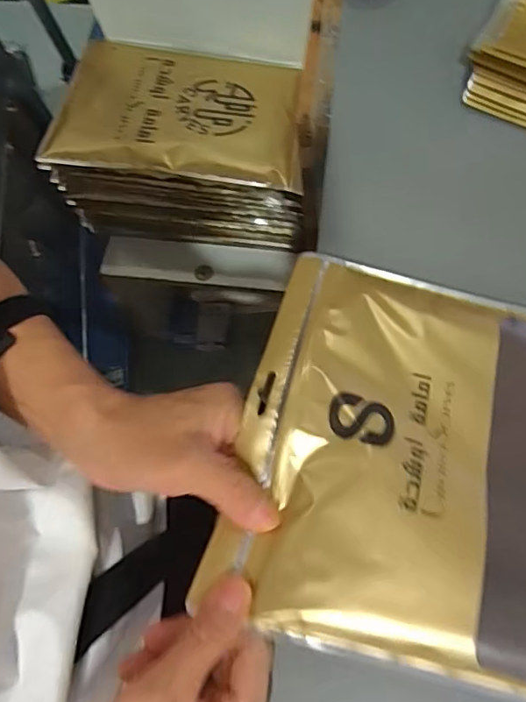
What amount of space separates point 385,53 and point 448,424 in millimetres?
391

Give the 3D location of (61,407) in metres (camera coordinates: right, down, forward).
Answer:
(-0.113, 0.027, 0.333)

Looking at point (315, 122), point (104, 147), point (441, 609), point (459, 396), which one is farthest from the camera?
point (104, 147)

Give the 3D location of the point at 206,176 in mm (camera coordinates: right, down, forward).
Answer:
(-72, -239, 679)

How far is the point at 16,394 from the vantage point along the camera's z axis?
0.344 metres

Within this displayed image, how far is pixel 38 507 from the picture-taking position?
378 mm

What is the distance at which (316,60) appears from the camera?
0.472m

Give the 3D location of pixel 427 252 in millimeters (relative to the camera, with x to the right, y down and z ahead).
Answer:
(168, -102, 490)

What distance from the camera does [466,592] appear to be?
0.292 m

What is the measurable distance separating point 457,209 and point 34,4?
3.386ft

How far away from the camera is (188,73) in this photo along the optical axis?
729 millimetres

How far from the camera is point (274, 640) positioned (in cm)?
30.1

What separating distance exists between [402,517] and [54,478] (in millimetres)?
232

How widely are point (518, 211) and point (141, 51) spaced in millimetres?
620

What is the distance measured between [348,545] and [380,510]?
0.026 m

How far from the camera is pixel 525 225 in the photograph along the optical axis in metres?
0.437

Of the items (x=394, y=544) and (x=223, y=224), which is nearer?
(x=394, y=544)

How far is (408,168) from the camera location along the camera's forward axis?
0.487 metres

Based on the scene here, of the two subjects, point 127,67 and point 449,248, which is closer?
point 449,248

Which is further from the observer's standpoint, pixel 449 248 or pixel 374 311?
pixel 449 248

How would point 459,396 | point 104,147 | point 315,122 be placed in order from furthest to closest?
1. point 104,147
2. point 315,122
3. point 459,396

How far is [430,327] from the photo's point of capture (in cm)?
35.2

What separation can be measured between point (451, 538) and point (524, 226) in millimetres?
298
